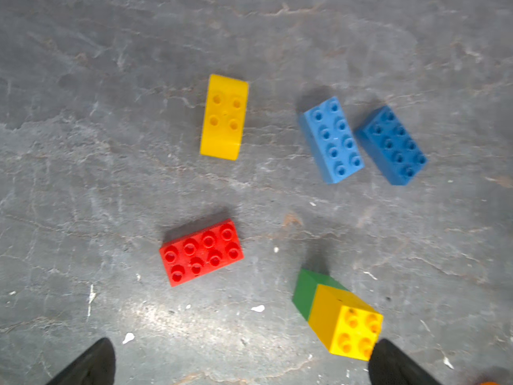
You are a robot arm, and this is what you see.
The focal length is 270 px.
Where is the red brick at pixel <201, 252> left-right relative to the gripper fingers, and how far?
Approximately 3 cm to the left.

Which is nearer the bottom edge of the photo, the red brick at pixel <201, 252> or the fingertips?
The fingertips are closer to the bottom edge than the red brick at pixel <201, 252>.

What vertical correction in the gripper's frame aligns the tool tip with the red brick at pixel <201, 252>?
The gripper should go 5 cm down.

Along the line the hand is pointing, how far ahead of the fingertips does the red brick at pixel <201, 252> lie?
Approximately 11 cm.

